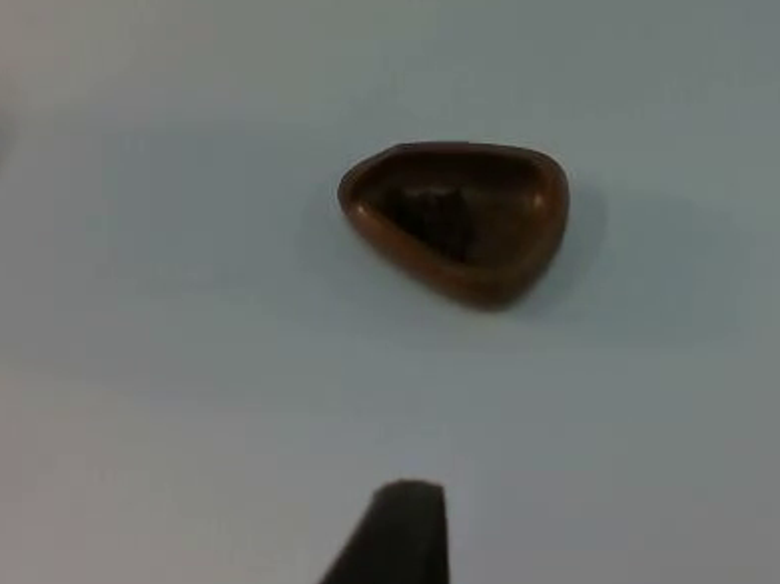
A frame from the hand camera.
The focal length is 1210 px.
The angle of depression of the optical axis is 52 deg.
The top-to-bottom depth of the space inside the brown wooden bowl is 0.6 inches.
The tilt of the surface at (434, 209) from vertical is 81 deg.
